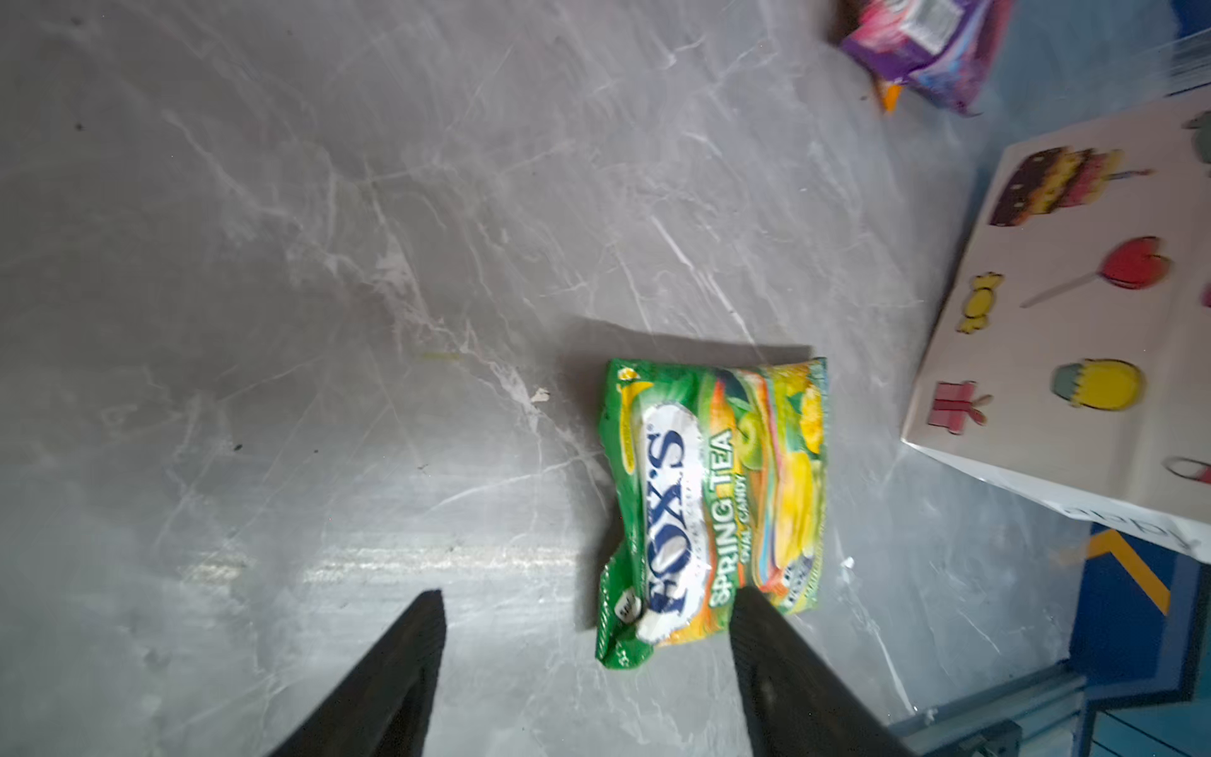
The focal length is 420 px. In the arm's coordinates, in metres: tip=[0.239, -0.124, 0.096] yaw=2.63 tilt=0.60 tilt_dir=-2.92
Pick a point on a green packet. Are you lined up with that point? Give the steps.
Green packet: pixel (713, 437)
Going straight down, the gripper lands at: (489, 490)
Offset right in the image: about 0.091 m
Offset up in the image: about 0.016 m
Image right, in the arm's axes = (cos(yaw), sin(yaw)) = (cos(2.63), sin(2.63)) = (-0.872, 0.490)
Image up, in the arm's axes = (-sin(yaw), cos(yaw)) = (-0.490, -0.872)
Move = offset right * image right + offset up * image up = 0.091 * (-0.872, 0.490) + 0.016 * (-0.490, -0.872) = (-0.087, 0.031) m
Target = tip + move = (0.239, -0.124) + (-0.087, 0.031) = (0.152, -0.093) m
Distance to move = sqrt((-0.087)^2 + 0.031^2) = 0.092 m
Lined up (within 0.02 m)? 0.092 >= 0.02, so no
